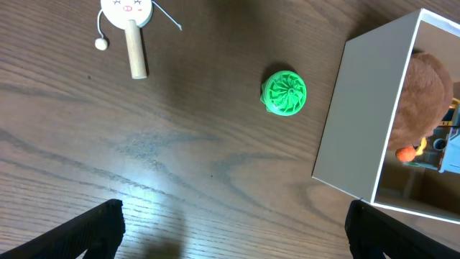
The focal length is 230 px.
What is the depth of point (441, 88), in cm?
23.5
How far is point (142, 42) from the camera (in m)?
0.26
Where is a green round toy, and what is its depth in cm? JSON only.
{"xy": [283, 98], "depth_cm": 26.4}
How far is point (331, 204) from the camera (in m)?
0.32
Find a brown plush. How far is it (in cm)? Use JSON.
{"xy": [425, 100], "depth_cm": 23.8}
